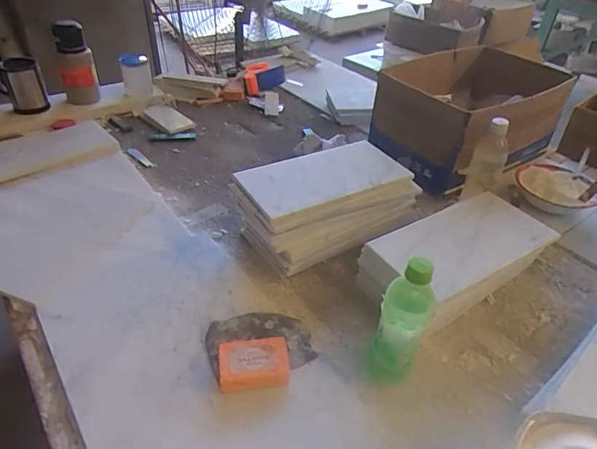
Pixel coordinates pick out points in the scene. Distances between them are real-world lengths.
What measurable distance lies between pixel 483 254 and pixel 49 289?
68.9 centimetres

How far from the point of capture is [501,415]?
57.6 cm

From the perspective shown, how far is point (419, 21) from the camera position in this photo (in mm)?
1962

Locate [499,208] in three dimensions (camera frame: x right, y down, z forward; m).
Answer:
(0.363, -0.028, 0.789)

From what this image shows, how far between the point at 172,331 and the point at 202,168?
0.476 m

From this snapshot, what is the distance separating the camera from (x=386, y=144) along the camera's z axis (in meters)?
1.051

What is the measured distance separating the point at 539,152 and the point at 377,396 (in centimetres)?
76.3

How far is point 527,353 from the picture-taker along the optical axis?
66.2 cm

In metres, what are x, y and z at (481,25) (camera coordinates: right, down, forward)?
(0.818, -0.886, 1.955)

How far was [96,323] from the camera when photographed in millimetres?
664

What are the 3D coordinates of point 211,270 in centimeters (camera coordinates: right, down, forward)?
(-14.9, 7.9, 75.1)

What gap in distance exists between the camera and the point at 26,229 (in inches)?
32.71

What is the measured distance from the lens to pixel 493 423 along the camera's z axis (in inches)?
22.29

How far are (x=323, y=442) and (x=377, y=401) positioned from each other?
3.93 inches

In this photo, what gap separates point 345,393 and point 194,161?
673 millimetres

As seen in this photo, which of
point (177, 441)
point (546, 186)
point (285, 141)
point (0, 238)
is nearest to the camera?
point (177, 441)

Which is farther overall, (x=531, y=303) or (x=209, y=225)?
(x=209, y=225)

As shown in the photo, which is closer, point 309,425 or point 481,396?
point 309,425

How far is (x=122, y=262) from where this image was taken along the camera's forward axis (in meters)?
0.766

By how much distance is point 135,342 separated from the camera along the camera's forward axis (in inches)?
25.46

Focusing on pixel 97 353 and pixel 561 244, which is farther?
pixel 561 244

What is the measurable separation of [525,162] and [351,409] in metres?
0.763

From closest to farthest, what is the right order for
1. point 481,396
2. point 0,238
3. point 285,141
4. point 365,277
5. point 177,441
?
point 177,441 → point 481,396 → point 365,277 → point 0,238 → point 285,141
